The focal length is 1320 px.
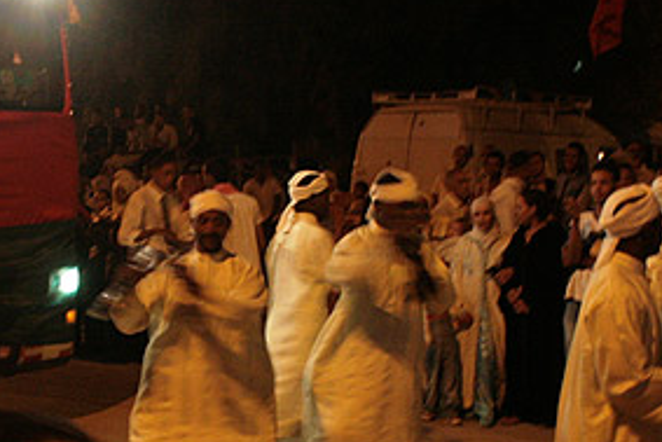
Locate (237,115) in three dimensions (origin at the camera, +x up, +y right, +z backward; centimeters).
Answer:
(194, -174, -2472)

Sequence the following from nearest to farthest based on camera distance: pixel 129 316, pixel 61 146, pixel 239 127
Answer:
pixel 129 316, pixel 61 146, pixel 239 127

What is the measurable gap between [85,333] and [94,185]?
7.89 ft

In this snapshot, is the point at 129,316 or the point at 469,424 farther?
the point at 469,424

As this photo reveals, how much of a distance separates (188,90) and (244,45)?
1.32 m

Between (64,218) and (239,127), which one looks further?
(239,127)

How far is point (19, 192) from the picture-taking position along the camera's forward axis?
9905 millimetres

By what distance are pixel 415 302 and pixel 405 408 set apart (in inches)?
23.7

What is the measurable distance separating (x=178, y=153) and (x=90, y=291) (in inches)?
291

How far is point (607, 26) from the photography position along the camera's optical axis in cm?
1152

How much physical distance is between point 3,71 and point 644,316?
235 inches

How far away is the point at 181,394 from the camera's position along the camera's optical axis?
6.78 meters

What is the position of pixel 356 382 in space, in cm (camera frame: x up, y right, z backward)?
(-91, 14, -751)

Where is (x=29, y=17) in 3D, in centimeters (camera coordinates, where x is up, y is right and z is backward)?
(155, -229, -1001)

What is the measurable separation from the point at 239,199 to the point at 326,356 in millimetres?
5272

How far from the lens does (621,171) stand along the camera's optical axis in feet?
37.7

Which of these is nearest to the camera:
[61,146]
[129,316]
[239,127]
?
[129,316]

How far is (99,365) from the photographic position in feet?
44.5

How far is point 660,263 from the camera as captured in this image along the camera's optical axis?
238 inches

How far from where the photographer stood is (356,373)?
24.7 ft

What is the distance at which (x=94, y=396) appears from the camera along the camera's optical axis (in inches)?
465

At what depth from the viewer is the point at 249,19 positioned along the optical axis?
24.2 metres
